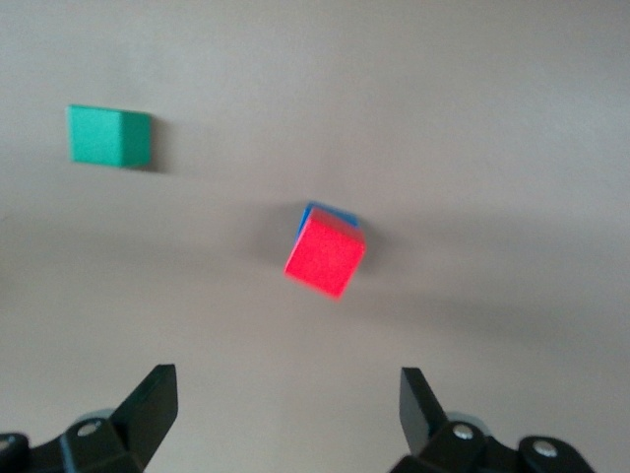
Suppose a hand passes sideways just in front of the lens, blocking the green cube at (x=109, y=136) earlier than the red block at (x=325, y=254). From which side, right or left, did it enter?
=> left
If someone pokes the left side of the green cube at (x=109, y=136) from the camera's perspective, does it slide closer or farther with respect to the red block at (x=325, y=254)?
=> closer
